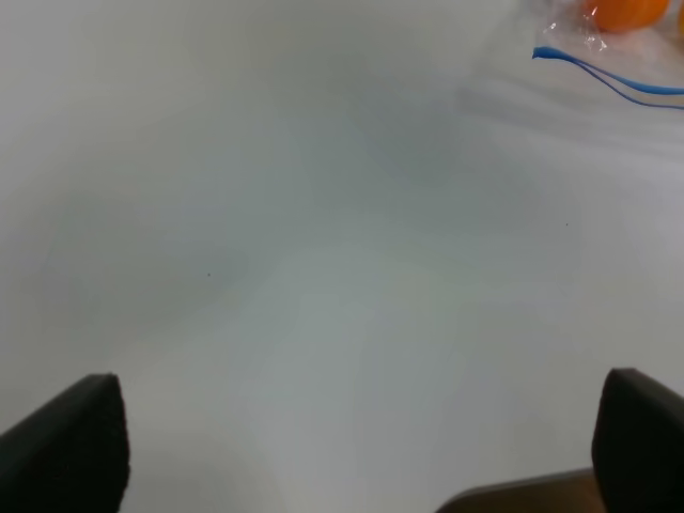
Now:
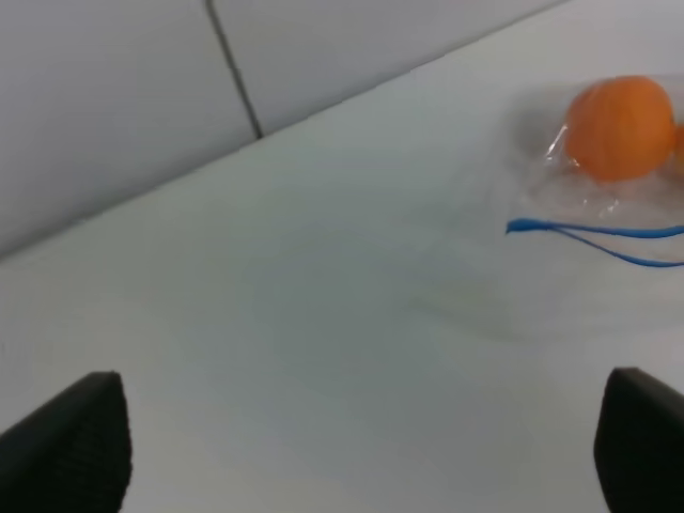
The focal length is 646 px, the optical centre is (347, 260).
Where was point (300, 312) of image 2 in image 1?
[272, 43]
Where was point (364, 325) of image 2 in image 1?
[321, 63]
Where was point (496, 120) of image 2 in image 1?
out of view
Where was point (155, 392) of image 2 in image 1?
[134, 63]
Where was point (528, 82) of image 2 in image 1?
out of view
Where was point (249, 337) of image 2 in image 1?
[224, 48]
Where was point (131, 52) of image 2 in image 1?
out of view
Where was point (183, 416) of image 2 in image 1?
[152, 82]
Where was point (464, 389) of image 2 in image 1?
[386, 117]
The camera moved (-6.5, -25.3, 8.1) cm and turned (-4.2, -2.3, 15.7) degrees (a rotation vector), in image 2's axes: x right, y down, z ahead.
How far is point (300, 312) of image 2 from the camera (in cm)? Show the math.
Match in image 1: (272, 43)
Lens distortion: small
Without the rotation = (272, 43) rotated by (4.2, 2.3, -15.7) degrees = (233, 17)
Shift in y = 17 - 312 = -295 px
Pixels from centre = 17 - 260 = -243 px
Depth = (focal length · move down - pixels from centre · move ahead) / shift = (646 · (-25.3) - (-243) · 8.1) / (-295) = (-16343.8 - (-1968.3)) / (-295) = -14375.5 / (-295) = 48.7 cm
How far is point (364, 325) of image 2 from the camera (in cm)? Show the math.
Match in image 1: (321, 63)
Lens distortion: small
Without the rotation = (321, 63) rotated by (4.2, 2.3, -15.7) degrees = (286, 22)
Shift in y = 22 - 325 = -303 px
Pixels from centre = 22 - 260 = -238 px
Depth = (focal length · move down - pixels from centre · move ahead) / shift = (646 · (-25.3) - (-238) · 8.1) / (-303) = (-16343.8 - (-1927.8)) / (-303) = -14416 / (-303) = 47.6 cm
